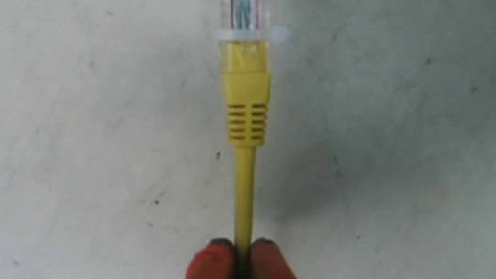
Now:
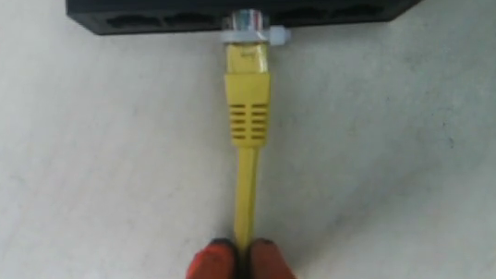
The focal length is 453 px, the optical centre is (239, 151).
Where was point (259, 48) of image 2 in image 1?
moved
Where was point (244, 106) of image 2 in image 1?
moved
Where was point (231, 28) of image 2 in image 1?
moved
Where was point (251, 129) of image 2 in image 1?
moved
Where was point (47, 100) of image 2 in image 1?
out of view
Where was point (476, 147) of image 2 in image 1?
out of view
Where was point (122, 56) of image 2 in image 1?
out of view
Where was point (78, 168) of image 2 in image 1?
out of view
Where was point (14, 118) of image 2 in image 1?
out of view
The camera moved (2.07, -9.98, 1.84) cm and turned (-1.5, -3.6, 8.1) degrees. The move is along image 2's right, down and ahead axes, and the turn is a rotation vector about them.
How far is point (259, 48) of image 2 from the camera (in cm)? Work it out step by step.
Same point in image 1: it moved, so can't triangulate
Estimated depth ~ 10.1 cm
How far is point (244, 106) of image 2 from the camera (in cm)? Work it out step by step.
Same point in image 1: it moved, so can't triangulate
Estimated depth ~ 10.6 cm
